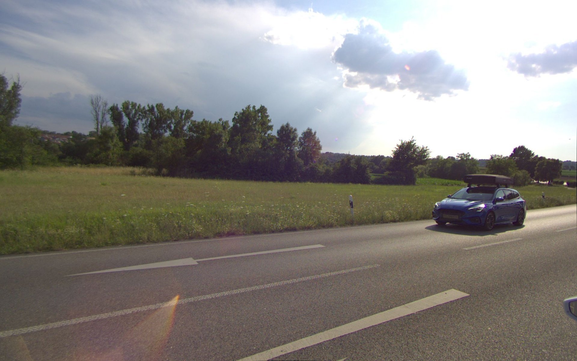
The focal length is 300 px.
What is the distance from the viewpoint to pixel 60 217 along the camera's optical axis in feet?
24.6

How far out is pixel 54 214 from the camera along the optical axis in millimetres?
7609

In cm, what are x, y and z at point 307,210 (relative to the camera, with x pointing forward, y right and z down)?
(1090, 62, 98)

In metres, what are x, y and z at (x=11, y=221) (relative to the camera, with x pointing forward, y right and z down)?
(6.82, -6.43, 0.87)

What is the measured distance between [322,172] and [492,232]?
44.2 meters

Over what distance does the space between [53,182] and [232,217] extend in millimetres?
10450

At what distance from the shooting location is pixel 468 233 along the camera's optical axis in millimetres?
8907

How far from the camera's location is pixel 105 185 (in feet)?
46.3

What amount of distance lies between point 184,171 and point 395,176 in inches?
1548

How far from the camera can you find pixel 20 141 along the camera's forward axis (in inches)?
1406

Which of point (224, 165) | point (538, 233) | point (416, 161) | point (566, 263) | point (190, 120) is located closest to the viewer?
point (566, 263)

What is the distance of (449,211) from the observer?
11.0 m

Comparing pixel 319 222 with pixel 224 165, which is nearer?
pixel 319 222

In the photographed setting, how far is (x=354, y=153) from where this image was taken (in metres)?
55.5

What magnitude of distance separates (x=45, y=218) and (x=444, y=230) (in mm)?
11146

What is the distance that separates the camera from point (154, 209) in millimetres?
8839

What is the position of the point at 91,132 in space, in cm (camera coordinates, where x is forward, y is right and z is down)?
(6830, -4607, -1117)

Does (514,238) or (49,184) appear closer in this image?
(514,238)

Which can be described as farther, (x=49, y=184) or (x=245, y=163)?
(x=245, y=163)

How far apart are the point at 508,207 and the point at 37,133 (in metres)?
46.9

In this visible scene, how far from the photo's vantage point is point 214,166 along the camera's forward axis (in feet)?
146

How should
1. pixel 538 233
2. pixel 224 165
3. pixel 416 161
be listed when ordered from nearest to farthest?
pixel 538 233 < pixel 224 165 < pixel 416 161

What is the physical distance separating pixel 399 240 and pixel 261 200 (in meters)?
6.93
